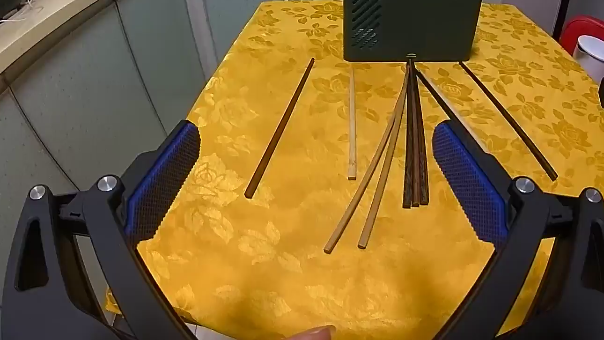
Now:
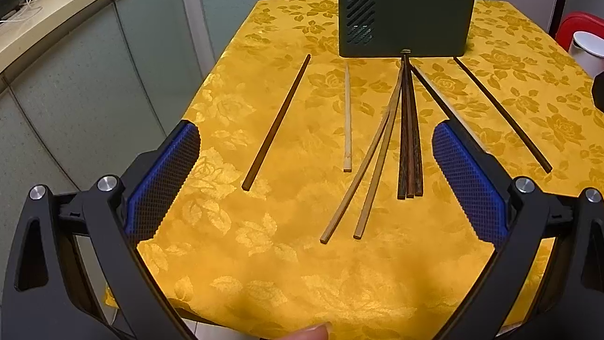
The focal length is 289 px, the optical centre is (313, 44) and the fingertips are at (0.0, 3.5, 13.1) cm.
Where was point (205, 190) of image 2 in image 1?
[207, 197]
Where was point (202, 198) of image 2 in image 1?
[204, 205]
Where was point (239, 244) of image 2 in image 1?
[242, 252]
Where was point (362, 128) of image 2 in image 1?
[367, 135]
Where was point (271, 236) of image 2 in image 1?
[275, 245]
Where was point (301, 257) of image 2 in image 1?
[304, 266]
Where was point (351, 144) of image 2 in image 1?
[355, 151]
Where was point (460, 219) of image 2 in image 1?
[466, 228]
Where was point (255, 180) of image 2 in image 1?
[258, 187]
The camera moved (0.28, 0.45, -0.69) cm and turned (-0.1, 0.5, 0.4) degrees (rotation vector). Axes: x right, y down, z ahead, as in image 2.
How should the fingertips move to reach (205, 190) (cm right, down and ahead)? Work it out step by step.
Match in image 1: (207, 197)
Lens distortion: too large to triangulate
Depth by eye ≈ 24.3 cm
Right of the camera ≈ -10.6 cm
Down from the camera ≈ 14.3 cm
Offset = (right, down, depth) - fingertips = (-10.6, 14.3, 24.3) - (0.0, 3.5, 13.1) = (-10.6, 10.8, 11.2) cm
Between the fingers? no
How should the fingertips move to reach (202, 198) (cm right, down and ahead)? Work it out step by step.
Match in image 1: (204, 205)
Lens distortion: too large to triangulate
Depth by eye ≈ 23.5 cm
Right of the camera ≈ -10.7 cm
Down from the camera ≈ 14.8 cm
Offset = (right, down, depth) - fingertips = (-10.7, 14.8, 23.5) - (0.0, 3.5, 13.1) = (-10.7, 11.3, 10.4) cm
Between the fingers? no
